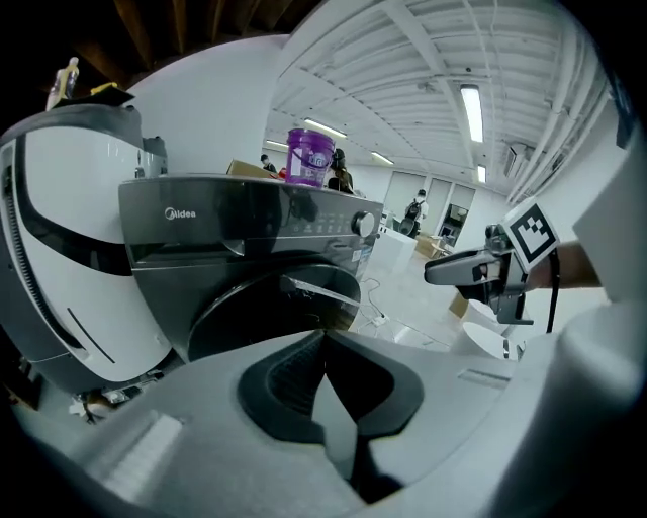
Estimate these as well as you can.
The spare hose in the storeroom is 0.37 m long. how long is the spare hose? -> 0.37 m
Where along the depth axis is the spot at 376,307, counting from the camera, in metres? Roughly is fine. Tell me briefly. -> Close to 1.7 metres.
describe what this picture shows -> A fisheye view of a bright workshop-like room with a dark front-loading Midea appliance, a big white and grey machine on the left, a gripper in the foreground, another gripper device on the right and people in the background.
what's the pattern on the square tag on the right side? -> It's a black and white blocky fiducial-style marker.
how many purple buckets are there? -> There is one purple bucket.
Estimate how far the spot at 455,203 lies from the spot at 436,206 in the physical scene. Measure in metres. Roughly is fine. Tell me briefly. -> roughly 0.7 metres
